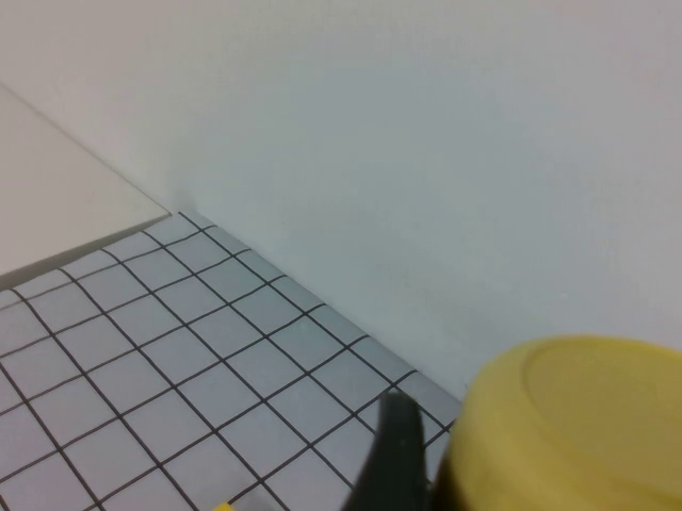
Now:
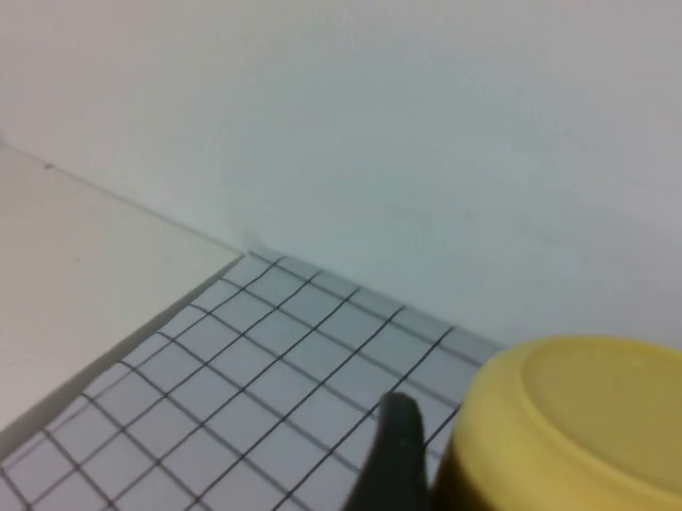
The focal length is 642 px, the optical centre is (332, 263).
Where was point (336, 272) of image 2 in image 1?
[264, 253]
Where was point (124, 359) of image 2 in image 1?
[17, 287]
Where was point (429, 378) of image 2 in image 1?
[333, 378]
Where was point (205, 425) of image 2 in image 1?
[87, 375]
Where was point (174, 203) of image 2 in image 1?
[111, 142]
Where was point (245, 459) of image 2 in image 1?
[123, 418]
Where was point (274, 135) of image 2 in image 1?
[238, 97]
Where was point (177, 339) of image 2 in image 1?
[79, 280]
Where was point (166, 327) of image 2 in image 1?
[71, 266]
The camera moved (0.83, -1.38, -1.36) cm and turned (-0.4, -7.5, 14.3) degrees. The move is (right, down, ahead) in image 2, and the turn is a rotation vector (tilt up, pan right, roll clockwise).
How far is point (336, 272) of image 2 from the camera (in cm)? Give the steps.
Match in image 1: (264, 253)
Lens distortion: small
With the camera's turn undone = (264, 253) rotated by (0.4, 7.5, -14.3) degrees = (347, 255)
Shift in y = 255 - 272 = -17 px
Pixels from centre = 255 - 263 = -8 px
Depth = (focal length * move down - pixels from centre * move ahead) / shift = (642 * (-1.38) - (-8) * (-1.36)) / (-17) = (-885.96 - 10.88) / (-17) = -896.84 / (-17) = 52.8 cm
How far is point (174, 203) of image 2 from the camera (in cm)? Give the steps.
Match in image 1: (111, 142)
Lens distortion: small
With the camera's turn undone = (111, 142) rotated by (0.4, 7.5, -14.3) degrees = (178, 188)
Shift in y = 188 - 203 = -15 px
Pixels from centre = 188 - 263 = -75 px
Depth = (focal length * move down - pixels from centre * move ahead) / shift = (642 * (-1.38) - (-75) * (-1.36)) / (-15) = (-885.96 - 102) / (-15) = -987.96 / (-15) = 65.9 cm
